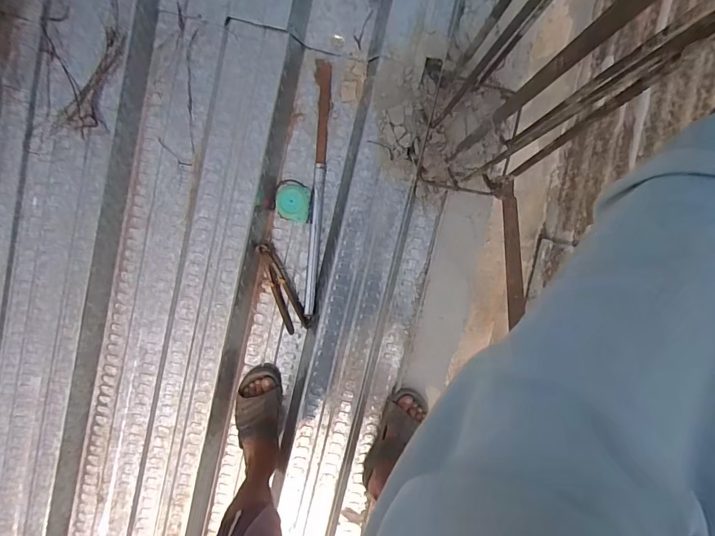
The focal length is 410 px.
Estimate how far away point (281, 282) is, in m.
0.961
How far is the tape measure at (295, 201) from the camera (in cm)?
95.1
